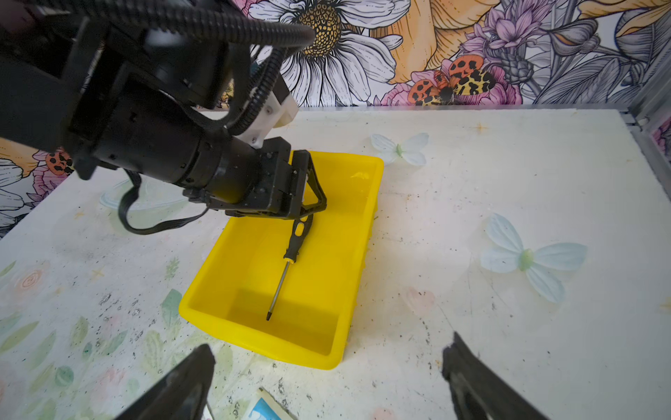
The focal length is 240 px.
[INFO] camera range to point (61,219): 480mm.
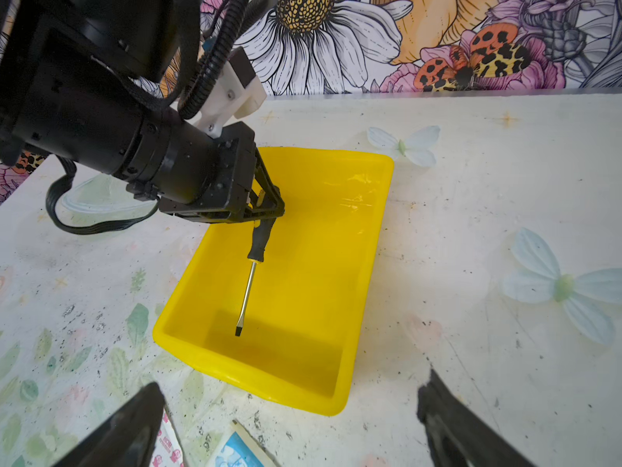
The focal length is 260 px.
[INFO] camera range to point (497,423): 218mm.
